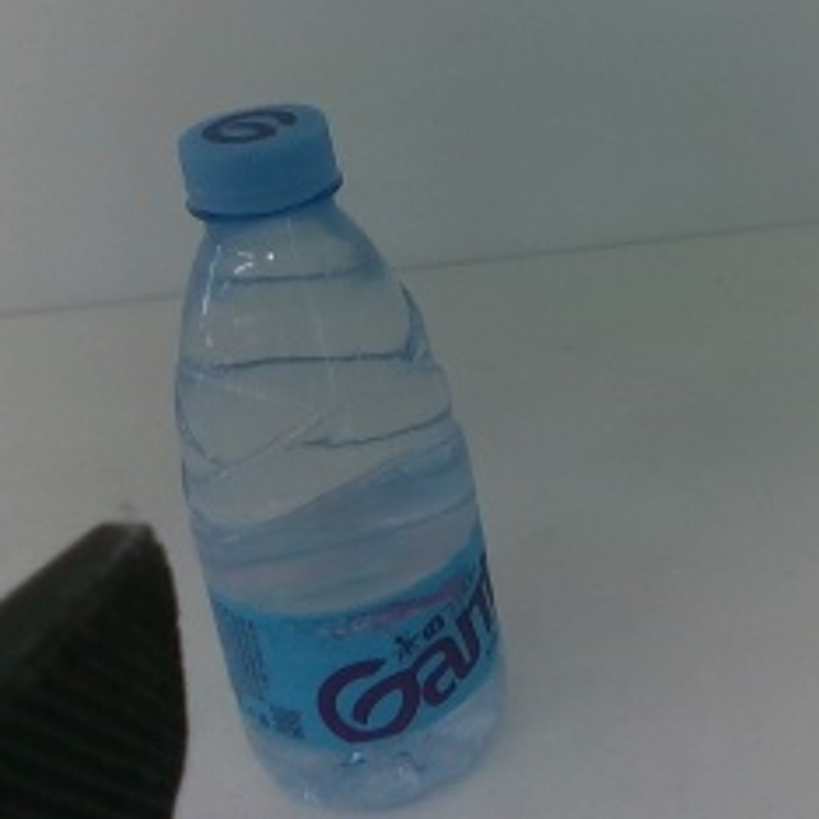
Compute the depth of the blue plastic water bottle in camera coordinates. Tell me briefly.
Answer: Close to 34.5 centimetres.
